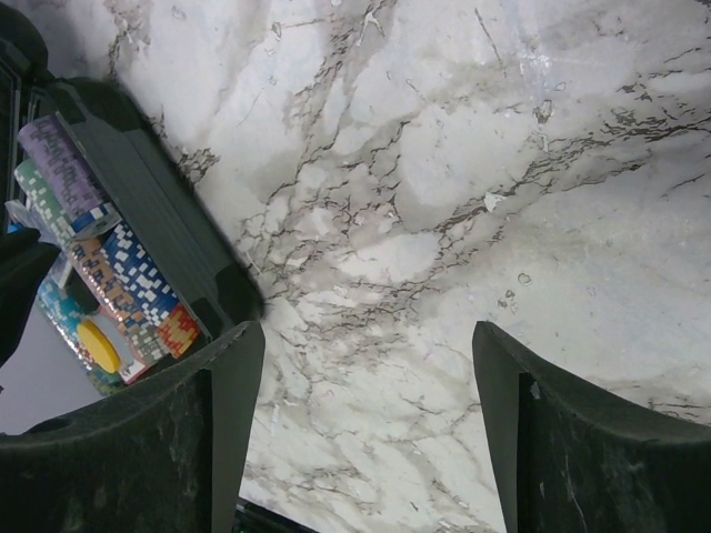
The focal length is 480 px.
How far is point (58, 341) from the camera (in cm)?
72.6
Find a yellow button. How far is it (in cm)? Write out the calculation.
Location: (98, 344)
Edge pixels: (81, 322), (117, 370)
Apparent size = sqrt((117 - 81)**2 + (370 - 322)**2) = 60 px
Actual size ~ 4.9 cm
Distance = focal length * actual size / apparent size = 480 * 4.9 / 60 = 39.2 cm
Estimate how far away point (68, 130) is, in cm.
30.1
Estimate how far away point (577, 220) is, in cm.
18.6
